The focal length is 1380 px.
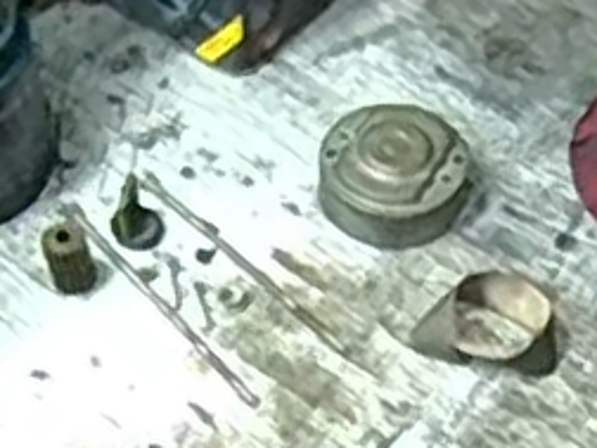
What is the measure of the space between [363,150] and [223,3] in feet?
0.375

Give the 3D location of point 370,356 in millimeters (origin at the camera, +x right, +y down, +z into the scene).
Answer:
(34, 62, 652)

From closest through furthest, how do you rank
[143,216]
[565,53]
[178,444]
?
[178,444] → [143,216] → [565,53]

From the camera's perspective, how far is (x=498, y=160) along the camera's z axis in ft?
2.390

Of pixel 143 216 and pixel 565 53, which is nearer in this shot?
pixel 143 216

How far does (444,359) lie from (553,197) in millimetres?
118

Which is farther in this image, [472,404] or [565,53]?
[565,53]

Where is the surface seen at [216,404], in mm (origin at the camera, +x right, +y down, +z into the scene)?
(-36, 80, 637)

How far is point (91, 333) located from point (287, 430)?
4.12 inches

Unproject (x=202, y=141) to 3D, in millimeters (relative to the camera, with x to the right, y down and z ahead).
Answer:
(-50, -44, 732)

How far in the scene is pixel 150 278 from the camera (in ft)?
2.223

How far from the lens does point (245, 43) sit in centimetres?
76.2

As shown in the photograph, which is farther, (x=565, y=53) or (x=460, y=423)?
(x=565, y=53)

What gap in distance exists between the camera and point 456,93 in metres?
0.756

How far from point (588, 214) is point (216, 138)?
198 mm

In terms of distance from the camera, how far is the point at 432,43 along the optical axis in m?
0.780

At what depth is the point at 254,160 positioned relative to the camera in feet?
2.377

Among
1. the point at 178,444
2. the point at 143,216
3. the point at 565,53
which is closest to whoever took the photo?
the point at 178,444

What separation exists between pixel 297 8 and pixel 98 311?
212 mm

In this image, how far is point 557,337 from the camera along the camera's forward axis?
2.144ft

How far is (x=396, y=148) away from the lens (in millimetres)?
683

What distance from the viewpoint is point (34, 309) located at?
0.670 m
